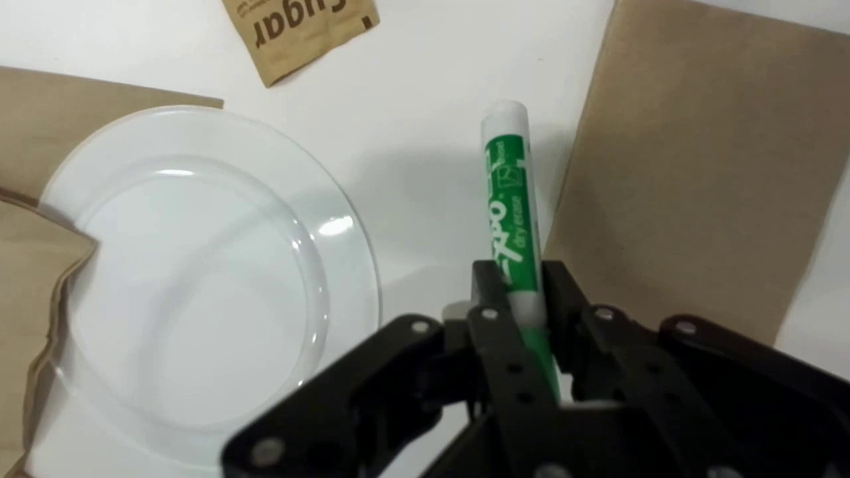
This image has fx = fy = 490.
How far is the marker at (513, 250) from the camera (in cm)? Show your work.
Real size ≈ 1.6 cm
Edge pixels: (492, 253), (539, 247)
Size in the image = √((539 − 492)² + (253 − 247)²) = 47 px
Depth = focal length × real size ÷ size in the image = 490 × 1.6 ÷ 47 = 16.7 cm
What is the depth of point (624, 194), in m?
0.213
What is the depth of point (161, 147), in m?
0.233
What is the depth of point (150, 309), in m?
0.244
